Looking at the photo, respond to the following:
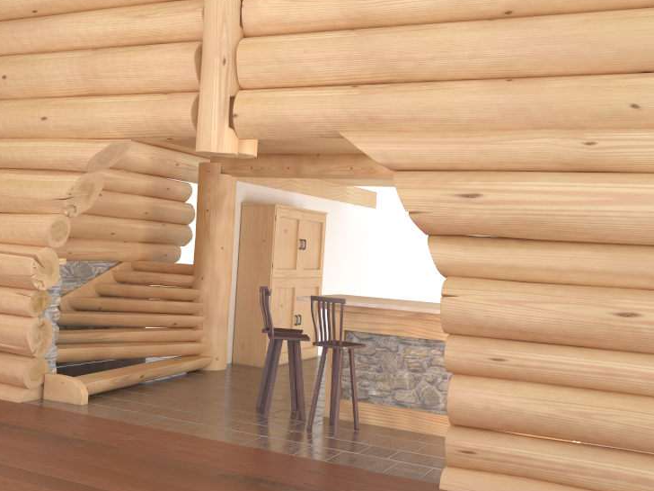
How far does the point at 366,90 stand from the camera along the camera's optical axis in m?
6.67

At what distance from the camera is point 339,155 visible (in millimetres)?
10402

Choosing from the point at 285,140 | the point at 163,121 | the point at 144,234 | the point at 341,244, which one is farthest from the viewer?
the point at 341,244

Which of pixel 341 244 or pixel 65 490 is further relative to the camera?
pixel 341 244

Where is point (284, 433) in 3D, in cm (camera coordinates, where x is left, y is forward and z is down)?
(41, 758, 180)

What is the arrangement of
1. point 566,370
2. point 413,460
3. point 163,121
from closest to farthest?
point 566,370, point 413,460, point 163,121

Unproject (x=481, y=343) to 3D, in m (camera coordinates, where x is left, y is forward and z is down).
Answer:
(-1.18, 6.21, 0.75)

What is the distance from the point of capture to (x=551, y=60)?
6.06m

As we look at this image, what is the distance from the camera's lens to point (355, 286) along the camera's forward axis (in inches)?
637

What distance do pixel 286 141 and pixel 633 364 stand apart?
5.05 meters

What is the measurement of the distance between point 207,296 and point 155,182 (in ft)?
6.79

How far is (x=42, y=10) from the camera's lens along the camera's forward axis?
8321 millimetres

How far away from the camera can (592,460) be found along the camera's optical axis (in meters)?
5.81

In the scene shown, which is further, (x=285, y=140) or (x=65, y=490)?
(x=285, y=140)

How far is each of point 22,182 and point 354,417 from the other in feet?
14.0

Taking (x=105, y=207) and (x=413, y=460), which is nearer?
(x=413, y=460)

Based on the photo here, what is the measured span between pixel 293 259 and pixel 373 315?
13.7 ft

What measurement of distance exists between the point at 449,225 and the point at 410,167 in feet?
2.03

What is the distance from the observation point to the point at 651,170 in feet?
19.1

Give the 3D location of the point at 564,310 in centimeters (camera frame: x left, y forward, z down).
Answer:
(-172, 588, 47)

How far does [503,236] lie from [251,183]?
646cm

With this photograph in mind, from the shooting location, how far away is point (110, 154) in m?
7.90

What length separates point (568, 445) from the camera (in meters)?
5.95
